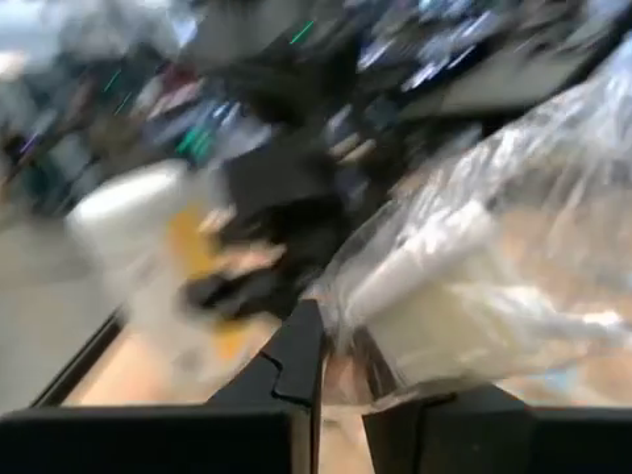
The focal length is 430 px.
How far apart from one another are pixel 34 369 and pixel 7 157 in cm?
277.1

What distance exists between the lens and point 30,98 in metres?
3.878

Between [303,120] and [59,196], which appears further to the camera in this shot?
[59,196]

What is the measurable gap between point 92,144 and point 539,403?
4621 millimetres

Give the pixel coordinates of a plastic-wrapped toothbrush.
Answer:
(490, 285)

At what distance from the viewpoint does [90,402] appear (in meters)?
0.461

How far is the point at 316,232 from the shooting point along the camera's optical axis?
234 millimetres

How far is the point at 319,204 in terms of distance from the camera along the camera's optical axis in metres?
0.232

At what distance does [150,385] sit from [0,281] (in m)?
3.734

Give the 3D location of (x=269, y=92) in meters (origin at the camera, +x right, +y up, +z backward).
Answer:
(-0.025, 0.077, -0.227)

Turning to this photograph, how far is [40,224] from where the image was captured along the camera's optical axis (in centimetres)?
420.8

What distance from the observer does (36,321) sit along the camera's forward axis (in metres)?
2.545

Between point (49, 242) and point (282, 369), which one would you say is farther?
point (49, 242)

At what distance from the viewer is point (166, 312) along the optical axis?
1.283 feet

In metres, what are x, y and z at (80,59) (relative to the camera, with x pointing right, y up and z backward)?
(-2.242, 1.689, -3.946)

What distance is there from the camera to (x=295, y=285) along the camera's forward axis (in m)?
0.237

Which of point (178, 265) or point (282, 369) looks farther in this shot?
point (178, 265)

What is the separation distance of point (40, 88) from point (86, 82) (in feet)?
1.361
